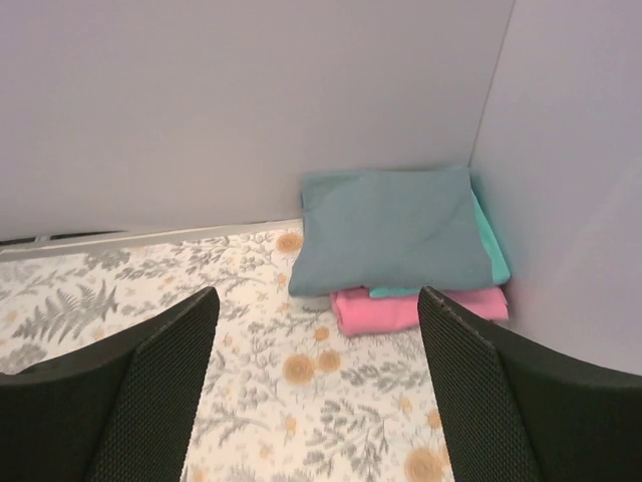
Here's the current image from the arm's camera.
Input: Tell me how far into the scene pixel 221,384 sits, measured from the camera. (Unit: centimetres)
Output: 50.4
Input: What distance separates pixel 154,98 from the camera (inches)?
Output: 19.0
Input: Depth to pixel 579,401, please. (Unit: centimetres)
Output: 5.7
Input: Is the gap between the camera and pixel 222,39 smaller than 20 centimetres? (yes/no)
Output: no
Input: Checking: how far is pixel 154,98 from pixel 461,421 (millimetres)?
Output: 503
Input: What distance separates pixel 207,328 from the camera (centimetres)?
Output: 13.5
